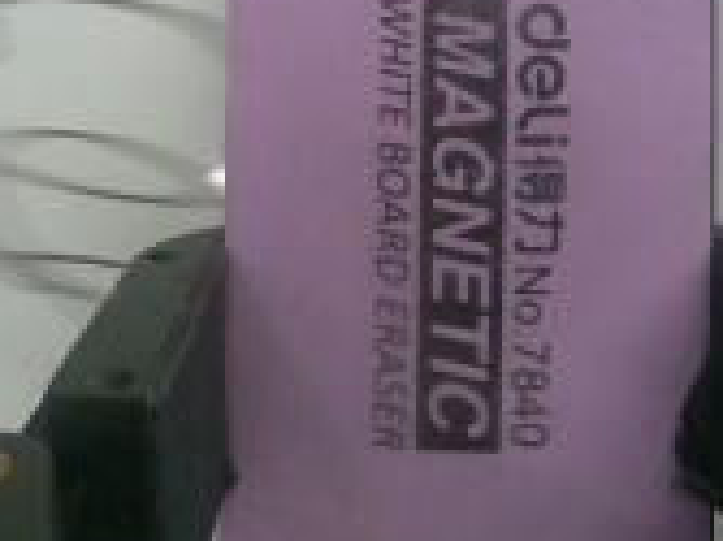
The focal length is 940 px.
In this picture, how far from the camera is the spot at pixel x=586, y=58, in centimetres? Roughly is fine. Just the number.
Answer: 9
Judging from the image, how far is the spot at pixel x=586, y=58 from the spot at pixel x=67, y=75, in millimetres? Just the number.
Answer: 91
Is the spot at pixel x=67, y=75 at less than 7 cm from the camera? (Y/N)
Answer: N
